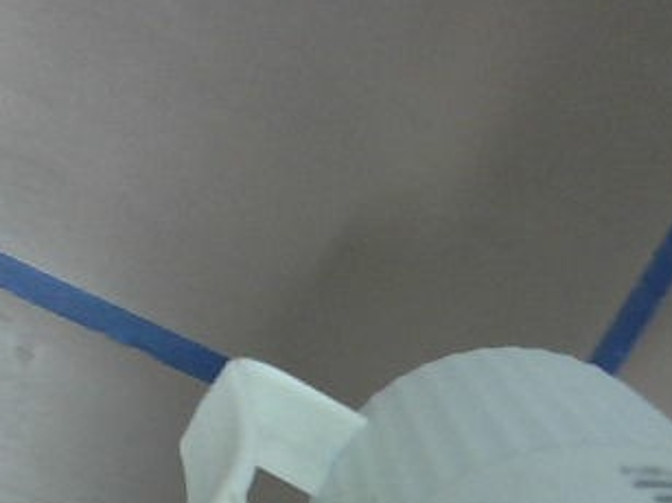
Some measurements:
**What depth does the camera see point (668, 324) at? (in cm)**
Roughly 31.3 cm from the viewpoint.

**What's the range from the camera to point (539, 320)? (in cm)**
Looks like 30.8 cm.

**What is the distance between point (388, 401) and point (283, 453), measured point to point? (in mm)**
I'd say 22 mm.

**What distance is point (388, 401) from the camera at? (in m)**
About 0.186 m from the camera.

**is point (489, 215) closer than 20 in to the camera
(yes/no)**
Yes

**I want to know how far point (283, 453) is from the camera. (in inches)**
Roughly 7.0 in from the viewpoint.

